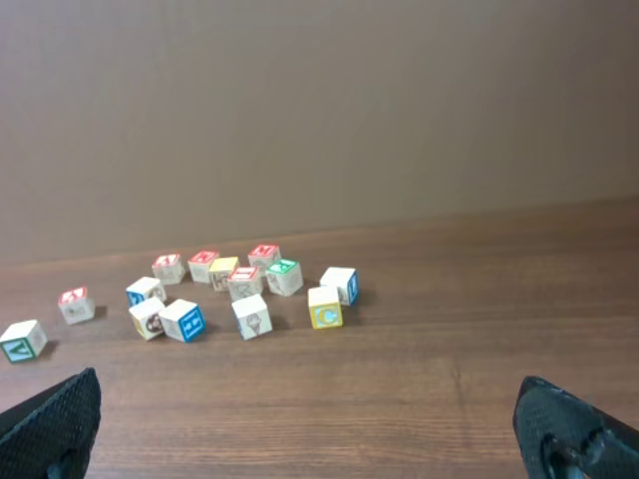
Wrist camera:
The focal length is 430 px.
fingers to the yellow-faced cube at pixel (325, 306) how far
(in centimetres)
32.7 centimetres

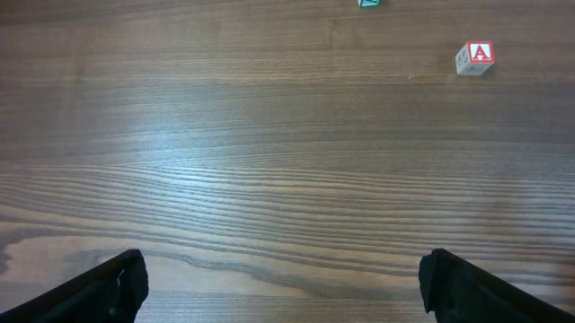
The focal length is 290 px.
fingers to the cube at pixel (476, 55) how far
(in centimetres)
37.7 centimetres

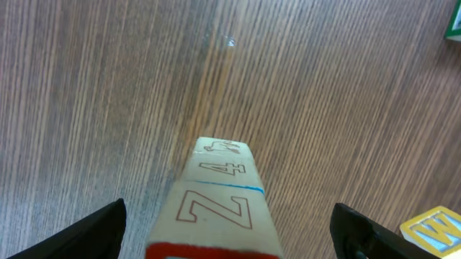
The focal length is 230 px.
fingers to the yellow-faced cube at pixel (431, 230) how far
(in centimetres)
13.1 centimetres

